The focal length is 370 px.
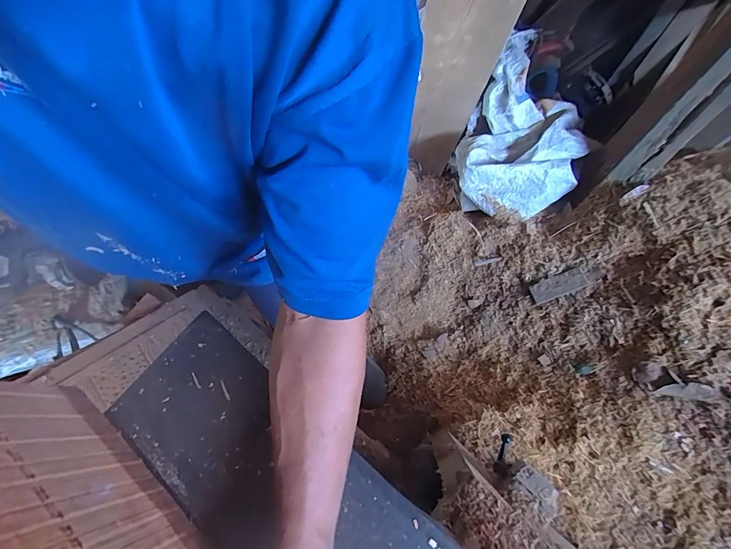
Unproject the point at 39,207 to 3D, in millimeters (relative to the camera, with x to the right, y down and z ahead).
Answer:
(-264, -55, 302)

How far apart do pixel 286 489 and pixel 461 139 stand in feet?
3.81

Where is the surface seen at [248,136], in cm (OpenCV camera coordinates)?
(-7.3, -8.6, 23.4)

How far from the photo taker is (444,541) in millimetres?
341

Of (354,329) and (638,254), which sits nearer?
(354,329)

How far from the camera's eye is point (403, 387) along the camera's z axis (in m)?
1.03

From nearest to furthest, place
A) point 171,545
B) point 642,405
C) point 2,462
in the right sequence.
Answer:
point 2,462
point 171,545
point 642,405

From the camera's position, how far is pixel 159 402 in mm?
402

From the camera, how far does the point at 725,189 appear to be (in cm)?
80.6

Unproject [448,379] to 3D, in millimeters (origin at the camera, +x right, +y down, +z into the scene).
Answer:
(219, 274, 976)

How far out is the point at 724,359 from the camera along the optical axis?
706 mm

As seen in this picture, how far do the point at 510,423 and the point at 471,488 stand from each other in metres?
0.36

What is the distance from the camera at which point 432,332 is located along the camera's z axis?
1.09 m

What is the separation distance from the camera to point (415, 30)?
21.3 centimetres

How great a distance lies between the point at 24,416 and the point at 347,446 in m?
0.28

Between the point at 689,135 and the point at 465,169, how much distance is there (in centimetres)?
49.7

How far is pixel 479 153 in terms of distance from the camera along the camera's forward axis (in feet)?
3.58

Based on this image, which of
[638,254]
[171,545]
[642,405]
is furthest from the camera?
[638,254]

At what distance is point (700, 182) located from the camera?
845mm

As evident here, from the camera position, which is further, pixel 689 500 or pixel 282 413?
pixel 689 500

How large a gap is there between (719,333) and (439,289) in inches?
24.37

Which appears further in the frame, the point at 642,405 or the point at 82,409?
the point at 642,405

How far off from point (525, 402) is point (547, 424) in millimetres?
63
